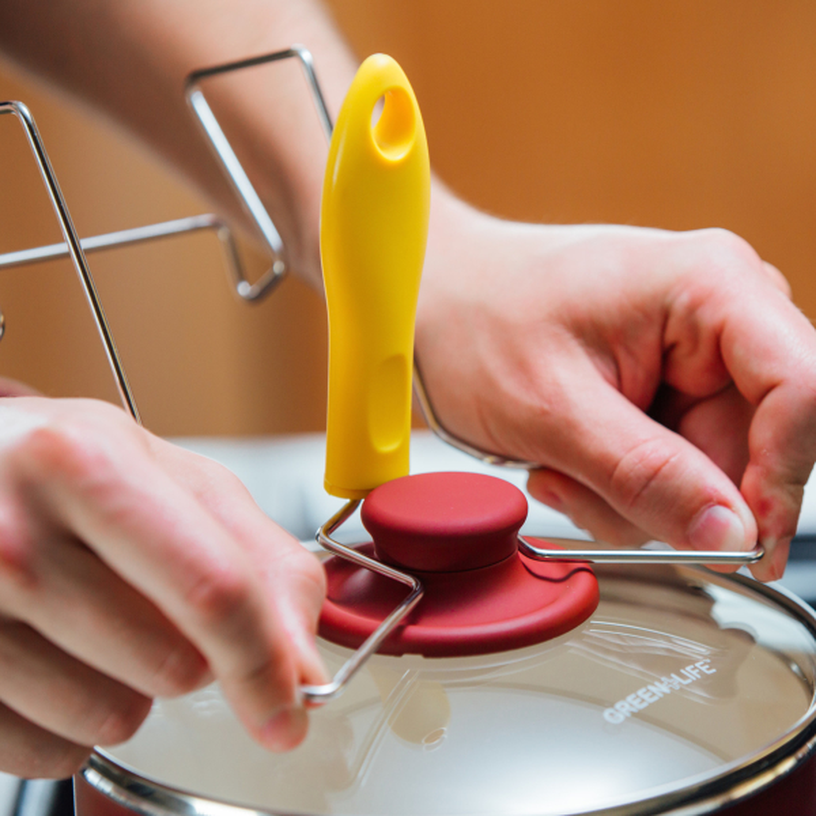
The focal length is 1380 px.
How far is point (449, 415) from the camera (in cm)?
53.3
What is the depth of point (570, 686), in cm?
32.9
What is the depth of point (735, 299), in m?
0.451
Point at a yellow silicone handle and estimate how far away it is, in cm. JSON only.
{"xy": [373, 275], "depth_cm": 35.8}
